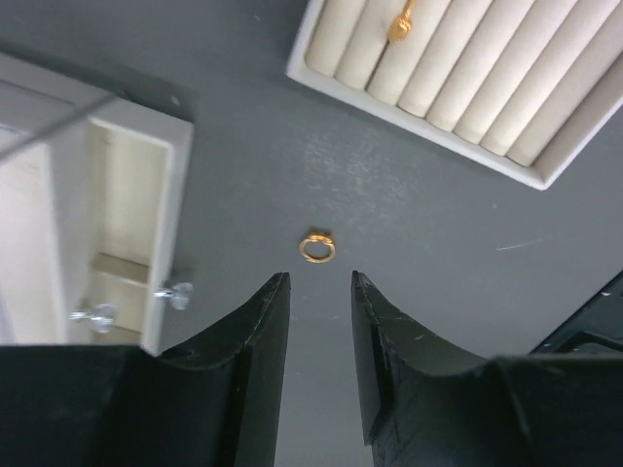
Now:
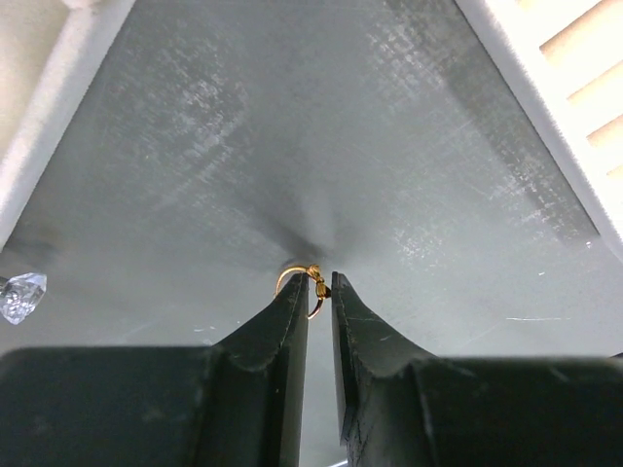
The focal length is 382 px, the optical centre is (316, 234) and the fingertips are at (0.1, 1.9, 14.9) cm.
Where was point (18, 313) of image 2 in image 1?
[180, 303]
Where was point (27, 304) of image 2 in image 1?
[183, 297]
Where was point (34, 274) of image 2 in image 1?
[185, 283]
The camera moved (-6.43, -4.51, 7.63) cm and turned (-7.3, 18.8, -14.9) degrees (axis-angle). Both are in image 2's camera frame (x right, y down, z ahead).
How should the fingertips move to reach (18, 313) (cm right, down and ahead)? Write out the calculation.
Match in image 1: (180, 303)
Lens distortion: small
Without the rotation = (180, 303) rotated by (7.3, -18.8, 14.9) degrees = (7, 200)
Shift in y = 200 - 313 = -113 px
Pixels from centre = 200 - 234 = -34 px
Depth = (focal length * move down - pixels from centre * move ahead) / shift = (382 * (-4.51) - (-34) * 7.63) / (-113) = (-1722.82 - (-259.42)) / (-113) = -1463.4 / (-113) = 13.0 cm
Right of the camera = (x - centre x) * depth / focal length = (18 - 316) * 13.0 / 382 = -10.1 cm
Down from the camera = (y - centre y) * depth / focal length = (313 - 234) * 13.0 / 382 = 2.7 cm
From the fingertips = (right, down, depth) - fingertips = (-10.1, 2.7, 13.0) - (0.1, 1.9, 14.9) = (-10.2, 0.8, -1.9) cm
Between the fingers? no
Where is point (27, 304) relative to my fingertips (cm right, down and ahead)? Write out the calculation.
Match in image 1: (183, 297)
Lens distortion: small
Without the rotation = (183, 297) rotated by (7.3, -18.8, 14.9) degrees = (12, 194)
Shift in y = 194 - 304 = -110 px
Pixels from centre = 194 - 234 = -40 px
Depth = (focal length * move down - pixels from centre * move ahead) / shift = (382 * (-4.51) - (-40) * 7.63) / (-110) = (-1722.82 - (-305.2)) / (-110) = -1417.62 / (-110) = 12.9 cm
Right of the camera = (x - centre x) * depth / focal length = (27 - 316) * 12.9 / 382 = -9.8 cm
Down from the camera = (y - centre y) * depth / focal length = (304 - 234) * 12.9 / 382 = 2.4 cm
From the fingertips = (right, down, depth) - fingertips = (-9.8, 2.4, 12.9) - (0.1, 1.9, 14.9) = (-9.9, 0.5, -2.0) cm
Between the fingers? no
